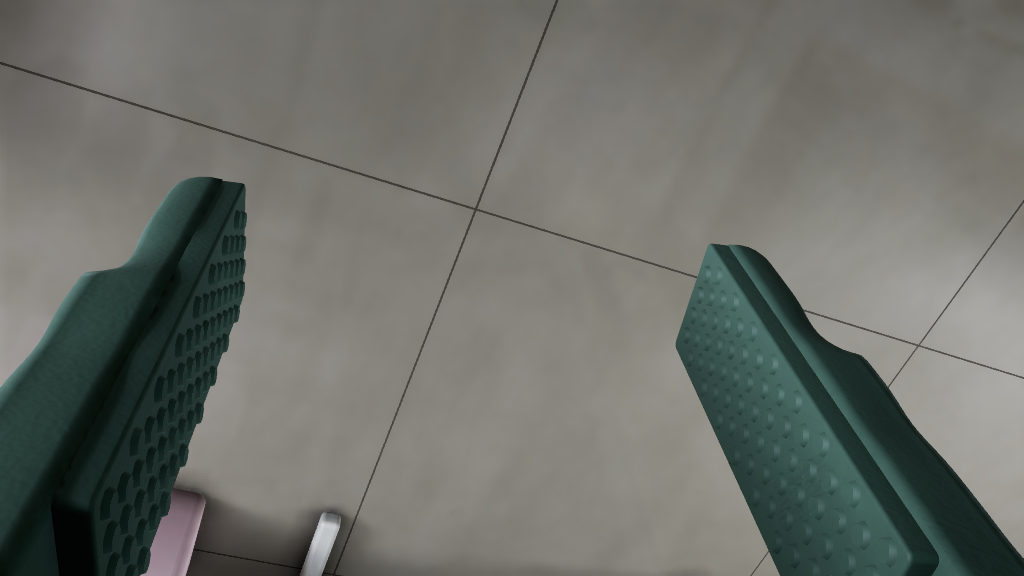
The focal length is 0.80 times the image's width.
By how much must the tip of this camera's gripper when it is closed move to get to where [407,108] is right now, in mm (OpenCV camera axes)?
(-113, -199, 796)

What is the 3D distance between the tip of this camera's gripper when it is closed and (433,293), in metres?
0.927

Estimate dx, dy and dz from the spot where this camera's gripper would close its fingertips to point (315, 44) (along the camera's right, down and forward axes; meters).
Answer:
(-0.207, -0.259, 0.751)

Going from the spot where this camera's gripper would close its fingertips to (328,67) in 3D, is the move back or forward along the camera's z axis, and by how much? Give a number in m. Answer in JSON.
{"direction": "forward", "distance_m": 0.765}

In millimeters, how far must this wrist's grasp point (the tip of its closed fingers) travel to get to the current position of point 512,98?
828

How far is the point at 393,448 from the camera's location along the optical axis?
1193 millimetres

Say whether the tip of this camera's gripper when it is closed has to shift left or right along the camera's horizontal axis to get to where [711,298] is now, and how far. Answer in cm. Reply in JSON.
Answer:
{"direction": "right", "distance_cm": 4.0}

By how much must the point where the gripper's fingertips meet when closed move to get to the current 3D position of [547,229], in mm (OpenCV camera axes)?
(51, -68, 889)

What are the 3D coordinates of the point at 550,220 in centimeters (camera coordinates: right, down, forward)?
(4.8, -8.4, 102.9)

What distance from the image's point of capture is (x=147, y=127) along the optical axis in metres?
0.926

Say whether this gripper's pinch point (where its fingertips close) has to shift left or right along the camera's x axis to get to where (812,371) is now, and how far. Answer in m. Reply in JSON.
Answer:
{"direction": "right", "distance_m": 0.047}

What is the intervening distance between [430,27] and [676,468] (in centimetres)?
74.8

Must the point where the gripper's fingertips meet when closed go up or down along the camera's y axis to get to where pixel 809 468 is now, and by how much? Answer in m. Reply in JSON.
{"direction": "down", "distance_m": 0.028}

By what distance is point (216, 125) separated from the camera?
3.059 feet

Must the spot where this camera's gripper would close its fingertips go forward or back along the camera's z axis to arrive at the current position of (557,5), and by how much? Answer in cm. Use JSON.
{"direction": "forward", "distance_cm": 75.2}

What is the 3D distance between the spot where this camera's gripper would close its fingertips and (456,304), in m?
0.936

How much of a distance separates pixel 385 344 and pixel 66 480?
3.408 ft

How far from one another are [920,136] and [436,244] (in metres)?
0.611

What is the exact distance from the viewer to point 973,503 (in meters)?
0.092

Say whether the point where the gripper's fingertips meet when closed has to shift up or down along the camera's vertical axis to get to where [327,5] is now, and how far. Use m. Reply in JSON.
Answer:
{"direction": "up", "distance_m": 0.294}
